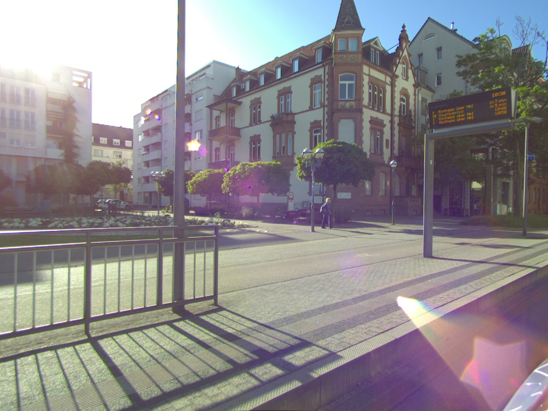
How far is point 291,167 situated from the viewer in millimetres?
33926

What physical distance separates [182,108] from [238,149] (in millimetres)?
37578

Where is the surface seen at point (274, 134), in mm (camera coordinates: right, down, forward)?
(107, -7025, 34998)

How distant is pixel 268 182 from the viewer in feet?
84.9

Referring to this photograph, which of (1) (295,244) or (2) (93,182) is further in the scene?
(2) (93,182)

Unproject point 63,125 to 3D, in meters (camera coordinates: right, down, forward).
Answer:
(-27.66, -10.13, 44.48)

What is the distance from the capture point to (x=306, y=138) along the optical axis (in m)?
32.4

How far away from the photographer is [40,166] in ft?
125

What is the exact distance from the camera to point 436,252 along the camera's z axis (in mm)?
8501

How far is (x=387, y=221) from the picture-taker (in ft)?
75.5

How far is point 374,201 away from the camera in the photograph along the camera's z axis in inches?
1234

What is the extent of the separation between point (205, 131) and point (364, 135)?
24.6 m

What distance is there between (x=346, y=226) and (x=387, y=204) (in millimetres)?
15288

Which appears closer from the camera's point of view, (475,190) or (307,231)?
(307,231)

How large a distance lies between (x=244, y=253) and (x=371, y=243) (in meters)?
4.39

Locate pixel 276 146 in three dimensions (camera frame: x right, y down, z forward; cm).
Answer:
(30, -587, 3506)

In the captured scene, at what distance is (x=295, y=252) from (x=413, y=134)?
30813 millimetres

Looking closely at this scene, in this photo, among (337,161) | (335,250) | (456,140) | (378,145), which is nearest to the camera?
(335,250)

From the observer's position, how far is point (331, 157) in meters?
20.1

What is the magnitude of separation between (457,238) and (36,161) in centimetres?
4871

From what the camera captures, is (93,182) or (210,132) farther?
(210,132)

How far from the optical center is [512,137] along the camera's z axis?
1909 centimetres

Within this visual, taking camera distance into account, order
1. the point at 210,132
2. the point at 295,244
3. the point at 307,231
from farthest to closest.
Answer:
1. the point at 210,132
2. the point at 307,231
3. the point at 295,244
